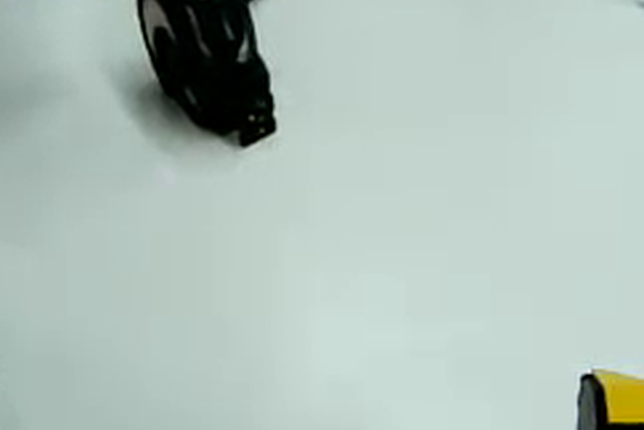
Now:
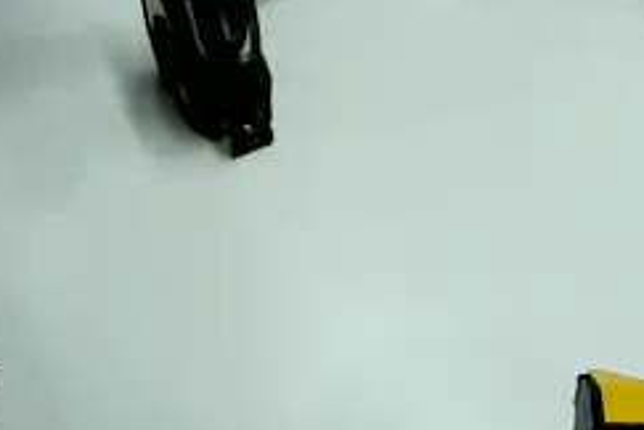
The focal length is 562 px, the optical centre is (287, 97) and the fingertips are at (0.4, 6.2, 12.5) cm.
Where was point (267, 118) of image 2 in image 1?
[269, 108]
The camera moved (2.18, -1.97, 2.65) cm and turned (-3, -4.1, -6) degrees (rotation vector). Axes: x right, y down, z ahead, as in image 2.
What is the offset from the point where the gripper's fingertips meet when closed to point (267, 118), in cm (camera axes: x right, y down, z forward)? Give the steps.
Match in image 1: (269, 108)
Lens distortion: small
With the camera's turn undone = (269, 108) rotated by (3, 4.1, 6) degrees = (310, 79)
Parallax in x = 310 - 267 = 43 px
Pixels from centre = 310 - 287 = 23 px
Depth = (focal length * move right - pixels from centre * move ahead) / parallax = (562 * 2.18 - 23 * 2.65) / 43 = (1225.16 - 60.95) / 43 = 1164.21 / 43 = 27.1 cm
Right of the camera = (x - centre x) * depth / focal length = (267 - 287) * 27.1 / 562 = -1.0 cm
Down from the camera = (y - centre y) * depth / focal length = (118 - 97) * 27.1 / 562 = 1.0 cm
From the fingertips = (right, down, depth) - fingertips = (-1.0, 1.0, 27.1) - (0.4, 6.2, 12.5) = (-1.4, -5.2, 14.6) cm
Would the fingertips close on that exact spot? no
